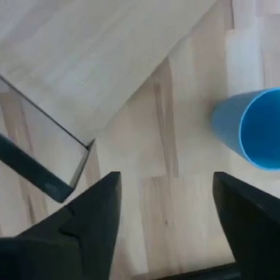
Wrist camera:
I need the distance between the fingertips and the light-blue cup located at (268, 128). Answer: 23.0 cm.
